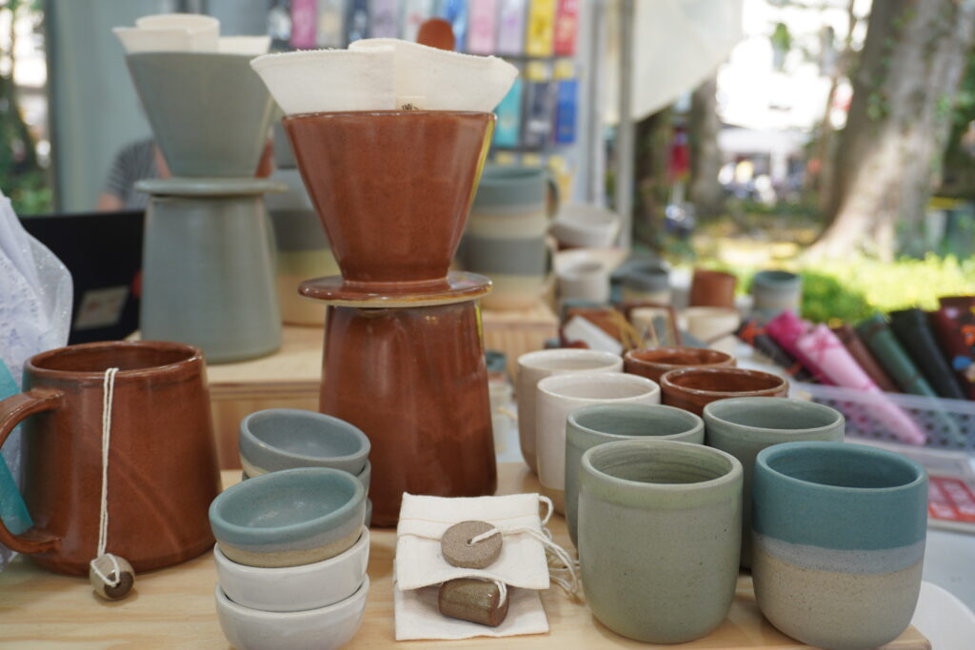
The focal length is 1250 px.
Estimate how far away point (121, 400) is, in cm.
66.8
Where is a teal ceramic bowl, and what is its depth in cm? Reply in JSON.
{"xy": [289, 517], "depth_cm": 64.0}
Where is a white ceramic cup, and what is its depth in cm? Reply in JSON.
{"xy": [293, 581], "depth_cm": 58.6}
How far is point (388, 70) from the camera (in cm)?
71.5
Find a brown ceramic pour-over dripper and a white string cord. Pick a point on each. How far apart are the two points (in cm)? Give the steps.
Brown ceramic pour-over dripper: pixel (392, 189), depth ≈ 72.9 cm
White string cord: pixel (104, 505), depth ≈ 67.5 cm
Difference across the image ≈ 23.3 cm
Depth difference = 72.9 - 67.5 = 5.4 cm
Distance = sqrt(difference across the image^2 + depth difference^2) = sqrt(23.3^2 + 5.4^2) = 23.9 cm
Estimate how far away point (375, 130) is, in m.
0.711
